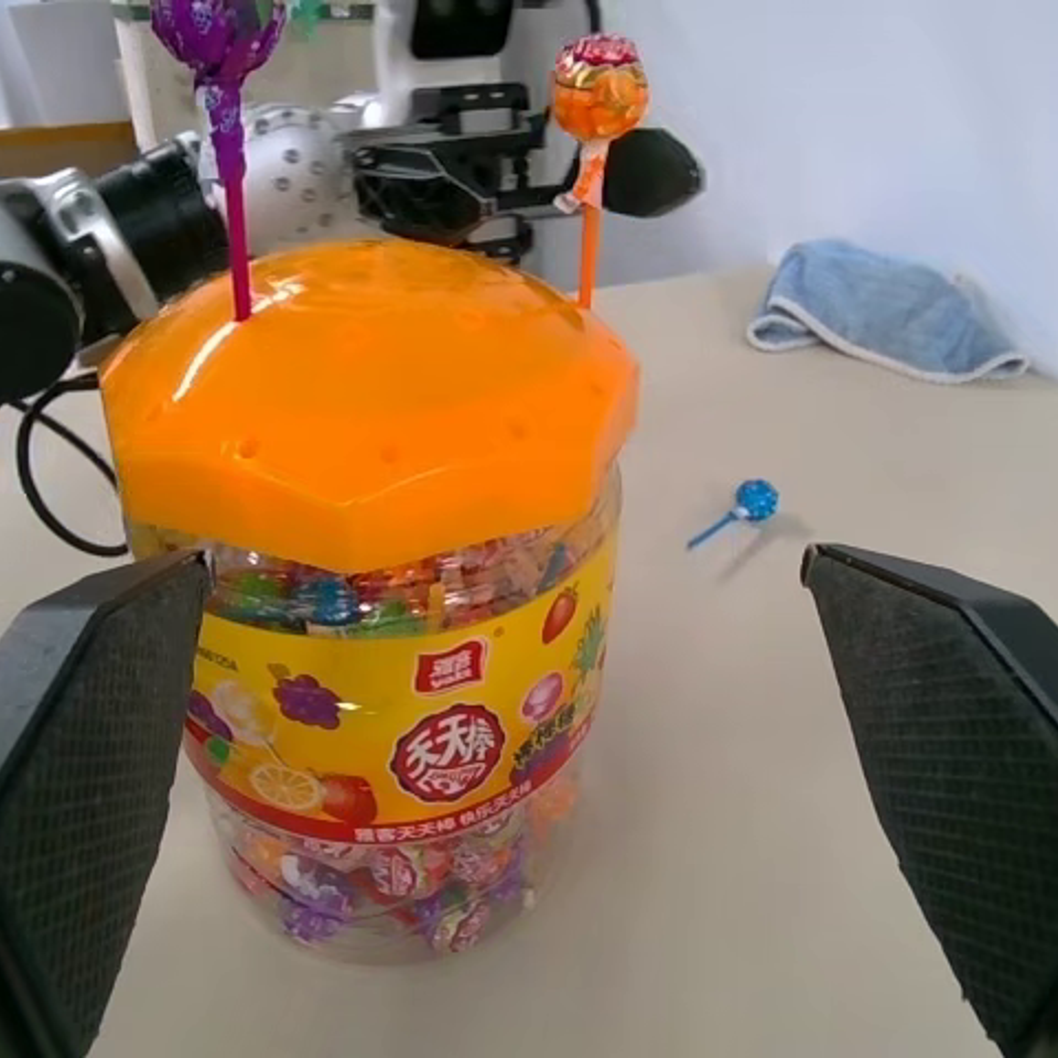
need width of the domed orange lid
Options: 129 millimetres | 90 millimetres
129 millimetres
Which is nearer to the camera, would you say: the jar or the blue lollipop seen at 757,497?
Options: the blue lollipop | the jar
the jar
